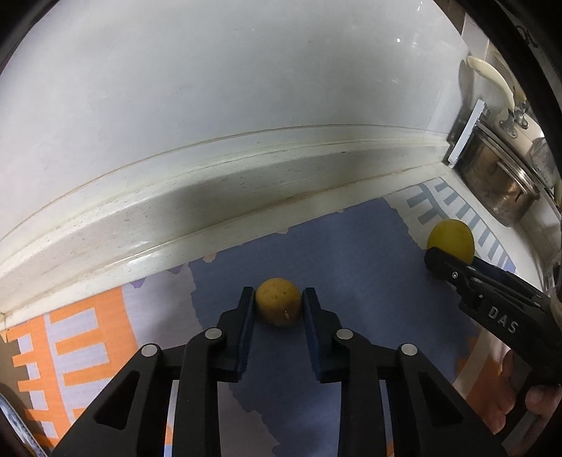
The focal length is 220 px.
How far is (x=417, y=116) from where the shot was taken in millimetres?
207

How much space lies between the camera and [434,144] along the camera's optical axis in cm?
26.1

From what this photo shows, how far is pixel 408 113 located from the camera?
0.193 metres

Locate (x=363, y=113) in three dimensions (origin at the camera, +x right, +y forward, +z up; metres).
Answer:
(0.080, 0.167, 0.118)

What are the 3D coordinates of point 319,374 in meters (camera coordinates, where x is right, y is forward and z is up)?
(0.015, 0.065, -0.048)

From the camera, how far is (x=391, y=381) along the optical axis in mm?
61

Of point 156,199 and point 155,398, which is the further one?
point 156,199

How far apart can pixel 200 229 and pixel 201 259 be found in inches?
1.10

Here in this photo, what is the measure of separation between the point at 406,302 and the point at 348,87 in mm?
175

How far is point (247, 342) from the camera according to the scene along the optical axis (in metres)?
0.086

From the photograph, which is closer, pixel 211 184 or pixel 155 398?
pixel 155 398

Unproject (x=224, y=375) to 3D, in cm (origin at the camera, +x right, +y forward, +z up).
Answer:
(-1.9, 6.4, -4.9)

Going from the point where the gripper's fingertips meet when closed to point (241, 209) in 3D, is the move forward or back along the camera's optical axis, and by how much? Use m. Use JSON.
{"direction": "forward", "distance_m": 0.033}

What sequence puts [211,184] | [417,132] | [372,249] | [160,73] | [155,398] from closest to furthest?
[155,398] < [160,73] < [211,184] < [372,249] < [417,132]

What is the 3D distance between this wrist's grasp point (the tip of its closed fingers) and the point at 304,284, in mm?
19

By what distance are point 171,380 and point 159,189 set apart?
0.106 m

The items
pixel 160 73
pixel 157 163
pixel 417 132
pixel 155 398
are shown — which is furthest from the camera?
pixel 417 132

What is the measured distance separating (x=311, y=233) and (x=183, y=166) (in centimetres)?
10.3

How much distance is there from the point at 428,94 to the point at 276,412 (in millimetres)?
351

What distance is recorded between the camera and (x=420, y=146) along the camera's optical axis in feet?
0.778

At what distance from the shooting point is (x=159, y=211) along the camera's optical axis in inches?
4.90

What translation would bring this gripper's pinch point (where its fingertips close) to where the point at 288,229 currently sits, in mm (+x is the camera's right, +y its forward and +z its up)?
(8, 31, 42)

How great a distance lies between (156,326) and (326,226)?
0.464ft

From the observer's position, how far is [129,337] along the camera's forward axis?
0.098 metres

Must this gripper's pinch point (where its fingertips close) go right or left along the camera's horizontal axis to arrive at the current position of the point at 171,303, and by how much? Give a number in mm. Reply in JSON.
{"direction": "left", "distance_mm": 65}

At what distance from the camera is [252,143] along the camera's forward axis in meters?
0.139
